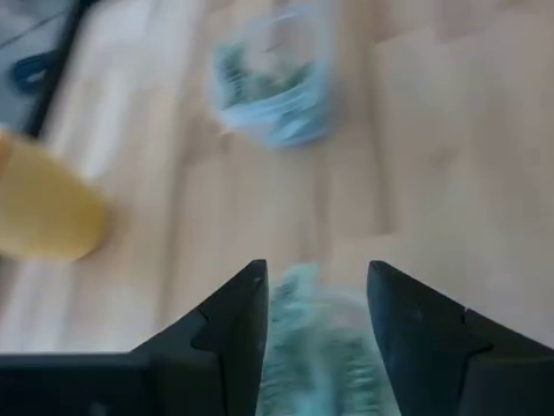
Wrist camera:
lateral offset of the orange cup from the gripper fingers? Tell me briefly. 0.198 m to the left or so.
